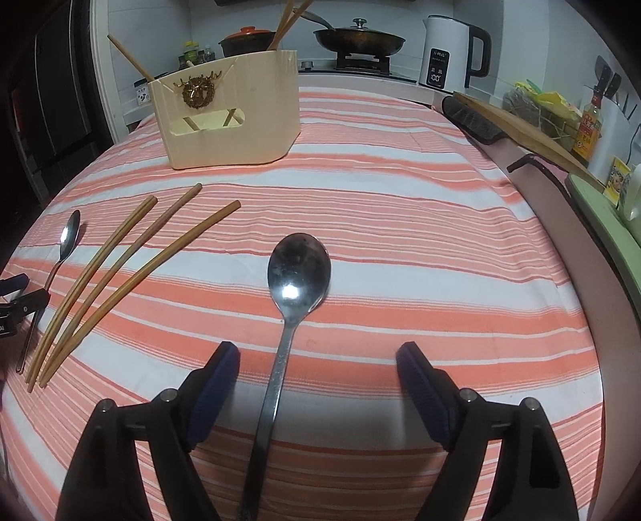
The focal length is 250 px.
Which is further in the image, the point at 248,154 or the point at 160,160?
the point at 160,160

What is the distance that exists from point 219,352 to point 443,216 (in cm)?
18.8

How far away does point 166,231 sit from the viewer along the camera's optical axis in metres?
0.176

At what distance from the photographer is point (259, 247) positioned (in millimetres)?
162

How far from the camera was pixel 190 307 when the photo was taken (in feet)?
0.436

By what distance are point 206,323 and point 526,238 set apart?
0.856 feet

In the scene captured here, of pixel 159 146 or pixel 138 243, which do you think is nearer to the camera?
pixel 138 243

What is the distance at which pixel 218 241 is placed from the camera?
16.8 centimetres

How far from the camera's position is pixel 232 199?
19.8 cm

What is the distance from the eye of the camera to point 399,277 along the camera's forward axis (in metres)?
0.144

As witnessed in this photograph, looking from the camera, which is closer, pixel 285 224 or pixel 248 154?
pixel 285 224

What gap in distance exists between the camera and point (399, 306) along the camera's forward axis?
0.132 metres

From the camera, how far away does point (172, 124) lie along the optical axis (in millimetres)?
203

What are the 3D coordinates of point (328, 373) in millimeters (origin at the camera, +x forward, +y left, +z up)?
(111, -6, -46)

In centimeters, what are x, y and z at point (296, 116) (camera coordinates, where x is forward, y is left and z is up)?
(26.2, 2.5, 20.2)

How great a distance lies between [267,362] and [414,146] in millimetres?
300

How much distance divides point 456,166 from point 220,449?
1.071ft
